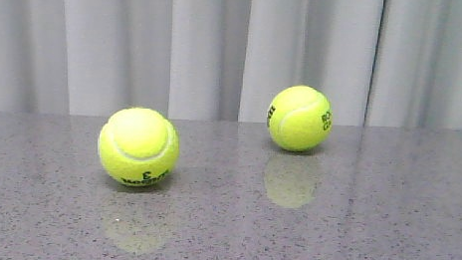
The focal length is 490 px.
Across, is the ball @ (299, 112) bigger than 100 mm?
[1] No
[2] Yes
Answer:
[1] No
